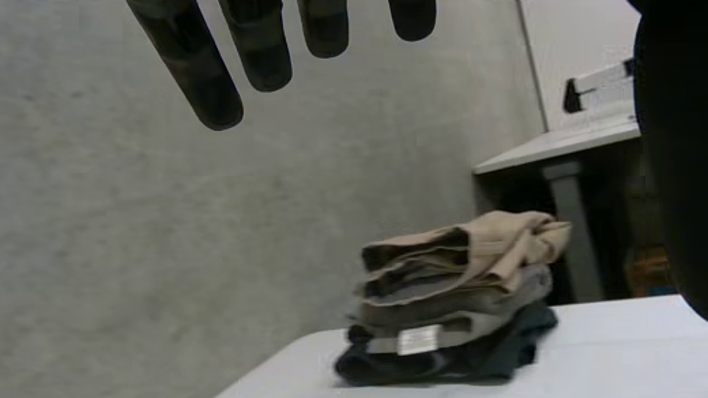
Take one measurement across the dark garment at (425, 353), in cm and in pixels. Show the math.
True size ~ 24.7 cm
Edges: (335, 366), (537, 339)
Size in the image = sqrt((537 - 335)**2 + (366 - 339)**2) = 204 px
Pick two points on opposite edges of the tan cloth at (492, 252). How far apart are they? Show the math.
True size ~ 26.0 cm
Edges: (365, 267), (565, 244)
Size in the image = sqrt((565 - 365)**2 + (267 - 244)**2) = 201 px
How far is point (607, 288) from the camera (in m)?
1.76
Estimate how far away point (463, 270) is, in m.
0.59
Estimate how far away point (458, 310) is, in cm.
59.6
